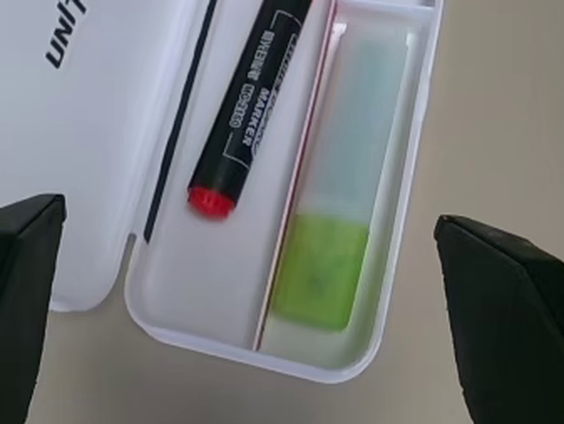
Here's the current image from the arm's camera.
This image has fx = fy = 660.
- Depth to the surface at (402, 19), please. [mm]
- Maybe 254 mm.
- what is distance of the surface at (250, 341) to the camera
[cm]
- I'd estimate 22.2 cm.
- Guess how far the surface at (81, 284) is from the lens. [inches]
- Maybe 8.3 in.
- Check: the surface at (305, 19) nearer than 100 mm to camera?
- Nope.
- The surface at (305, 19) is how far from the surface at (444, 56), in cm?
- They're about 5.4 cm apart.
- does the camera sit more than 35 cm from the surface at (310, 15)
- Nope.
